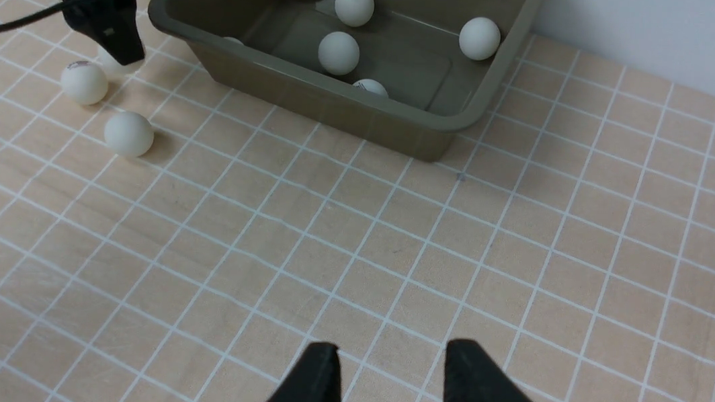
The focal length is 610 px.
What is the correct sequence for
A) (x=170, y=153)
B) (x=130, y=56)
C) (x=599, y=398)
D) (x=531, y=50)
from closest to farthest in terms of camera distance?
(x=599, y=398) < (x=130, y=56) < (x=170, y=153) < (x=531, y=50)

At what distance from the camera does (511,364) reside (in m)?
0.453

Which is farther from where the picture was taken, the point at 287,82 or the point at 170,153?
the point at 170,153

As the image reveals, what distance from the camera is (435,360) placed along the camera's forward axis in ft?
1.498

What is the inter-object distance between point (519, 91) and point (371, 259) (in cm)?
23.6

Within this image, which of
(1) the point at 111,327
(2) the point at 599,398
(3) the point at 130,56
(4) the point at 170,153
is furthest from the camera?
(4) the point at 170,153

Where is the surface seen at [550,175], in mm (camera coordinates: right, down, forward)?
(174, -23, 548)

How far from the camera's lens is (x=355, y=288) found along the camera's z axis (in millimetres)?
491

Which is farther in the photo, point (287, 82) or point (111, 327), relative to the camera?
point (287, 82)

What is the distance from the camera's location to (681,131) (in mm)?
571

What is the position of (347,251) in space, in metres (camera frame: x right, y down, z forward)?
(-0.009, 0.043, 0.510)

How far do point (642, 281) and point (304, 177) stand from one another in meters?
0.299

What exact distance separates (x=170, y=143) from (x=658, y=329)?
45.1 centimetres

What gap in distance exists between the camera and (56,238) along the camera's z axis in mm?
528

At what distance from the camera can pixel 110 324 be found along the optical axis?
0.483 metres

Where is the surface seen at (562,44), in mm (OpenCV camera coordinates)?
(212, -162, 635)

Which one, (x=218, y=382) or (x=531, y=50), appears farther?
(x=531, y=50)

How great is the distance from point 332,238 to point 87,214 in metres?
0.216

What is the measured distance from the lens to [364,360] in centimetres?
45.8

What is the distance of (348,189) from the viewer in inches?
21.45

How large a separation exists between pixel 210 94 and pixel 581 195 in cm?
36.5

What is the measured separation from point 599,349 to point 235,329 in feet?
0.923

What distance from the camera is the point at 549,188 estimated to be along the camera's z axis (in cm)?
53.9
